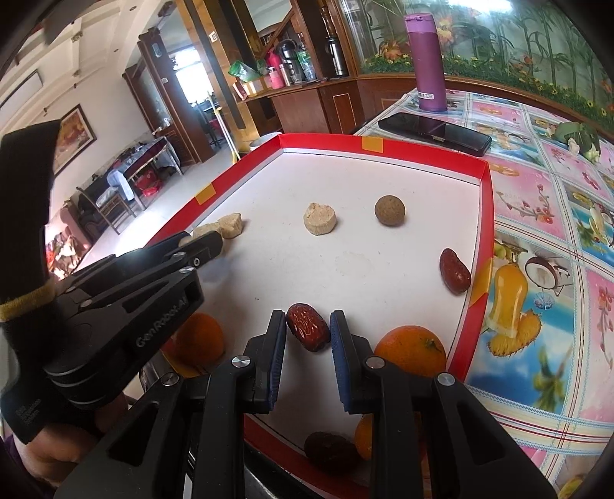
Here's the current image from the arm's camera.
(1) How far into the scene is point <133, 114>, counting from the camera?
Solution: about 3.07 m
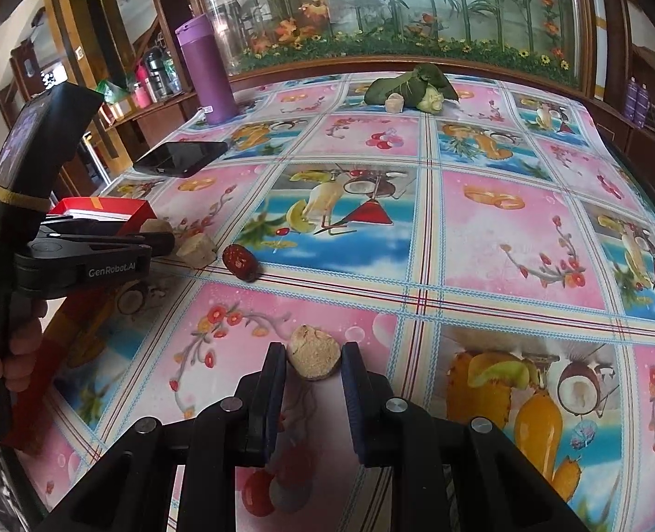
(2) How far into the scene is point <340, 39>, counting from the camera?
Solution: about 0.98 m
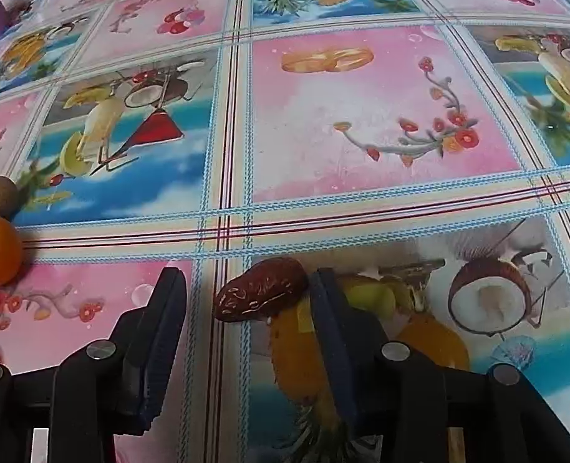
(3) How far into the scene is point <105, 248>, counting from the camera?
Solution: about 0.15 m
